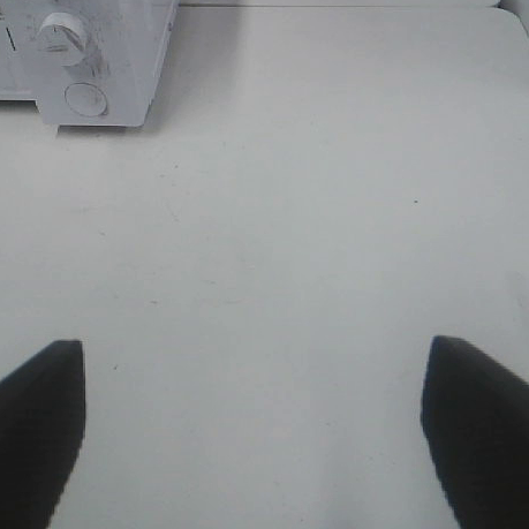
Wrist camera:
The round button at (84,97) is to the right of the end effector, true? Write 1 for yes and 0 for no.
0
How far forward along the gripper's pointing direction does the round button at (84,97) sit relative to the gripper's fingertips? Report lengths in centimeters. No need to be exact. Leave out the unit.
41
